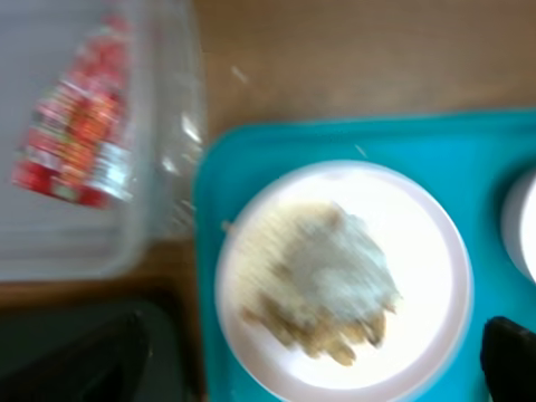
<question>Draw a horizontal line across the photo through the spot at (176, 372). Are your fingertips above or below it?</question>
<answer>Above</answer>
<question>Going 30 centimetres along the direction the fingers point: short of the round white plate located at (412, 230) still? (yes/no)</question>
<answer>No</answer>
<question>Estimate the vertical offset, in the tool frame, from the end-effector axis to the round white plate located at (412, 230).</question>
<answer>Down: 7.0 centimetres</answer>
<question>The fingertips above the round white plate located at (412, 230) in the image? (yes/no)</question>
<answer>No</answer>
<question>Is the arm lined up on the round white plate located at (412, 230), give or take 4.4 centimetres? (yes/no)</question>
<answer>No</answer>
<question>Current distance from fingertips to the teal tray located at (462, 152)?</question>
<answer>Approx. 23.2 centimetres</answer>
